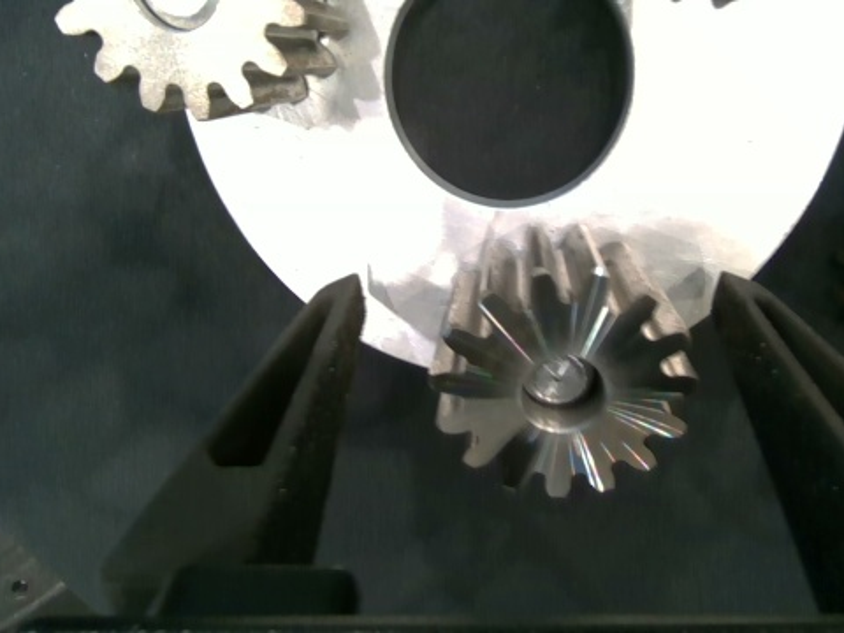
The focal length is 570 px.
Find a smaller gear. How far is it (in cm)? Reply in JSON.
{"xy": [561, 370], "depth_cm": 11.1}
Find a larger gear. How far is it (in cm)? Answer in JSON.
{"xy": [222, 55], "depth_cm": 9.4}
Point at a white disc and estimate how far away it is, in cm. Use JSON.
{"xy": [702, 183], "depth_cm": 12.1}
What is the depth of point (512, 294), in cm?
10.7
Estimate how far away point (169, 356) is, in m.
0.152
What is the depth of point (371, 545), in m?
0.177
